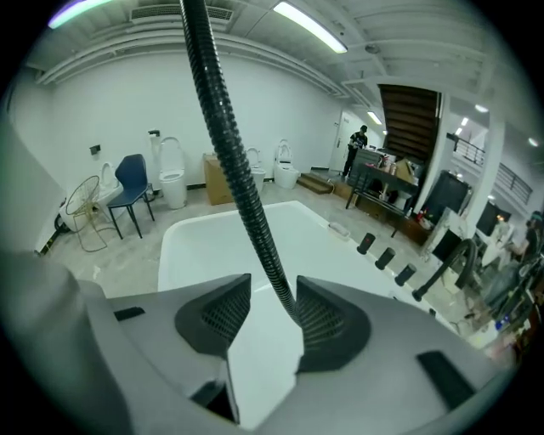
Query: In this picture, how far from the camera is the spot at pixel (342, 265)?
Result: 0.48 m
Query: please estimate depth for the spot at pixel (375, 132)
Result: 4.14 m
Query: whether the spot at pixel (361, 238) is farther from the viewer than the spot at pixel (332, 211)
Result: no
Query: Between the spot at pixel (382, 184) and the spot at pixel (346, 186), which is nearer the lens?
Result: the spot at pixel (382, 184)
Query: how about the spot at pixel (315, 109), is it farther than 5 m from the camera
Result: no
